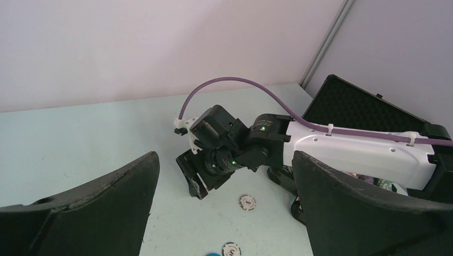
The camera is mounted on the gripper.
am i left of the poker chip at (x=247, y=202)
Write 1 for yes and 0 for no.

1

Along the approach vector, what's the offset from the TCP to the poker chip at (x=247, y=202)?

about 13.7 centimeters

